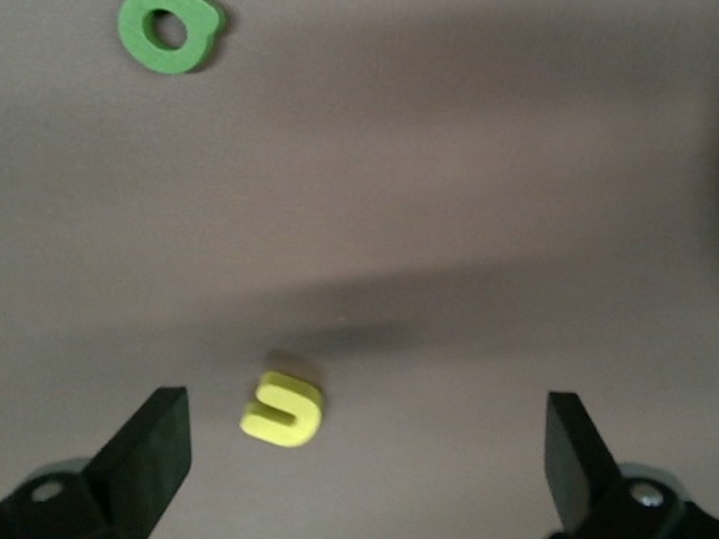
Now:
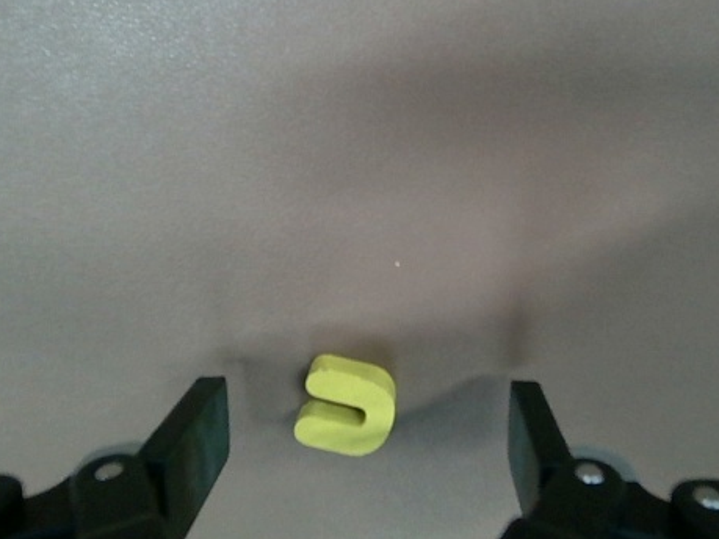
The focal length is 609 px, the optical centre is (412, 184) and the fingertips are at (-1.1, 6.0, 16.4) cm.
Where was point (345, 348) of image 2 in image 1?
[289, 367]
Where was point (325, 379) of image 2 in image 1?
[269, 392]
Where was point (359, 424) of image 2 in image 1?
[291, 425]
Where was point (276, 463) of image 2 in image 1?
[222, 444]
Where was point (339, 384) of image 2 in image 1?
[280, 396]
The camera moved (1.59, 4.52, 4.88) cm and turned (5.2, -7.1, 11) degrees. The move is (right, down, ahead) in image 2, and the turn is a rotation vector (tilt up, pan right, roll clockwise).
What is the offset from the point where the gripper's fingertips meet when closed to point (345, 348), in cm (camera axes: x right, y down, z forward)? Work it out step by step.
Same point in image 1: (289, 367)
Lens distortion: small
Without the rotation = (289, 367) rotated by (-5.2, 7.1, -11) degrees = (406, 439)
Parallax in y = 439 - 348 = 91 px
Pixels from centre = 439 - 184 = 255 px
Depth = (focal length × move down - pixels from centre × move ahead) / parallax = (609 × 4.52 - 255 × 4.88) / 91 = (2752.68 - 1244.4) / 91 = 1508.28 / 91 = 16.6 cm
Right of the camera = (x - centre x) × depth / focal length = (345 - 412) × 16.6 / 609 = -1.8 cm
Down from the camera = (y - centre y) × depth / focal length = (348 - 184) × 16.6 / 609 = 4.5 cm
From the fingertips = (right, down, depth) - fingertips = (-1.8, 4.5, 16.6) - (-1.1, 6.0, 16.4) = (-0.7, -1.5, 0.2) cm
Would closing now pinch that exact spot? maybe
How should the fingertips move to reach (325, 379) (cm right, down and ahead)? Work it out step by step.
Same point in image 1: (269, 392)
Lens distortion: small
Without the rotation = (269, 392) rotated by (-5.2, 7.1, -11) degrees = (391, 468)
Parallax in y = 468 - 379 = 89 px
Pixels from centre = 468 - 184 = 284 px
Depth = (focal length × move down - pixels from centre × move ahead) / parallax = (609 × 4.52 - 284 × 4.88) / 89 = (2752.68 - 1385.92) / 89 = 1366.76 / 89 = 15.4 cm
Right of the camera = (x - centre x) × depth / focal length = (325 - 412) × 15.4 / 609 = -2.2 cm
Down from the camera = (y - centre y) × depth / focal length = (379 - 184) × 15.4 / 609 = 4.9 cm
From the fingertips = (right, down, depth) - fingertips = (-2.2, 4.9, 15.4) - (-1.1, 6.0, 16.4) = (-1.1, -1.1, -1.0) cm
Would closing now pinch that exact spot? maybe
